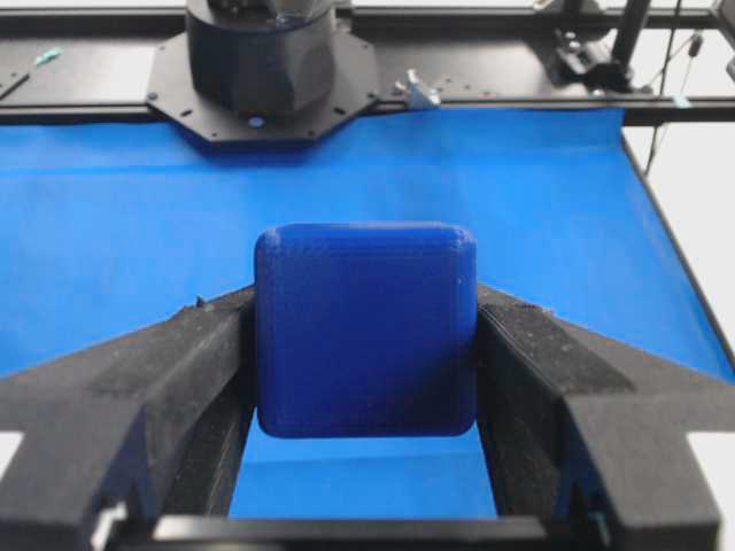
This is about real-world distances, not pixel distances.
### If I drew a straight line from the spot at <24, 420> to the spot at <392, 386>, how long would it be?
6.6 cm

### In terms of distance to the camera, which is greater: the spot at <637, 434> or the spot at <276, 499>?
the spot at <276, 499>

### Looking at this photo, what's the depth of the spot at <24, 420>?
9.1 cm

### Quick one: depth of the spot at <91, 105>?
60.7 cm

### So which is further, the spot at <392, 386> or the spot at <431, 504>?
the spot at <431, 504>

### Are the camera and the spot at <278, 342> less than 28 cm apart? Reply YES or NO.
YES

